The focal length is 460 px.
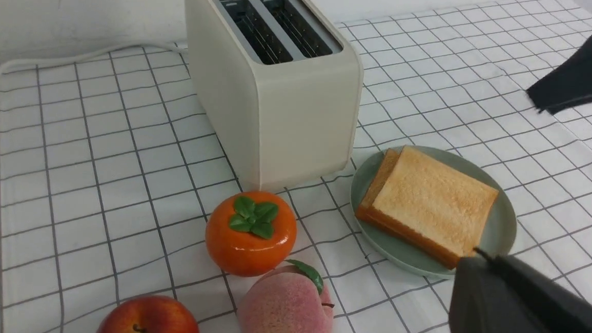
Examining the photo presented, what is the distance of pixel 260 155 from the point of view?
17.54 inches

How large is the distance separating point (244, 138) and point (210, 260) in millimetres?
124

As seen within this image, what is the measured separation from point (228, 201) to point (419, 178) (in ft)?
0.676

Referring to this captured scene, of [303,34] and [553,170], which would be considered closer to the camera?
[303,34]

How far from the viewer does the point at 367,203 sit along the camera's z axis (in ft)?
1.556

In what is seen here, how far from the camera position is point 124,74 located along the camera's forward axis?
0.650 m

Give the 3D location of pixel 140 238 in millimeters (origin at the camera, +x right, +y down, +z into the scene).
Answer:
(-155, 72, 464)

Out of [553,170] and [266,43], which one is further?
[553,170]

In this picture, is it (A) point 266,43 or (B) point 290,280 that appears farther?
(A) point 266,43

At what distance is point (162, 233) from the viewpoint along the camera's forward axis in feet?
1.539

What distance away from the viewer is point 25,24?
24.77 inches

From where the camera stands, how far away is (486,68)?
75.3 centimetres

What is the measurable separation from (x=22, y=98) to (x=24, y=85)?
1.07 inches

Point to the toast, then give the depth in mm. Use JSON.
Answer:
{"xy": [431, 202], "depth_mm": 476}

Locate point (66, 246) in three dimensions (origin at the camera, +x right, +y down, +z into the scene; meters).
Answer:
(-0.221, 0.078, 0.454)

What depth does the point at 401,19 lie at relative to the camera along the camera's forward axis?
2.773ft

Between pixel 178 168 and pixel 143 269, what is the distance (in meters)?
0.134

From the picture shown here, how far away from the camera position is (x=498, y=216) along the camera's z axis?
0.505m
